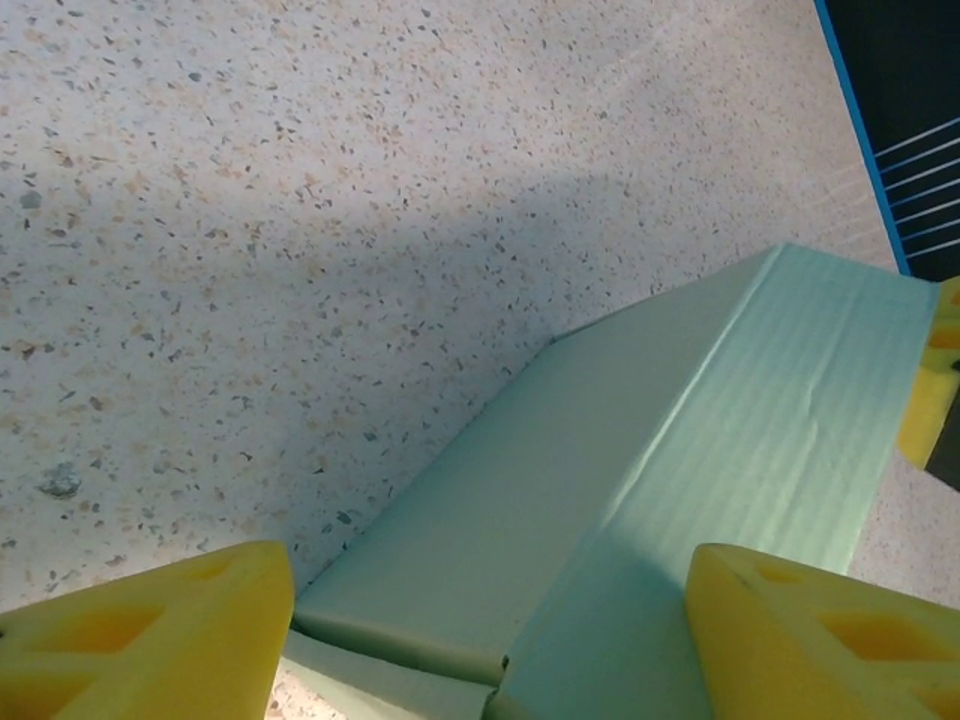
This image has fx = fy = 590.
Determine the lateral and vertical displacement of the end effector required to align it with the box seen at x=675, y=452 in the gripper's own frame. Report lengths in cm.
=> 3.6 centimetres to the right, 0.5 centimetres up
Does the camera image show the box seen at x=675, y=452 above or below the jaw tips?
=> above
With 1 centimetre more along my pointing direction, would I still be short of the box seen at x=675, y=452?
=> yes
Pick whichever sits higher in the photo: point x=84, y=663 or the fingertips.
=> the fingertips
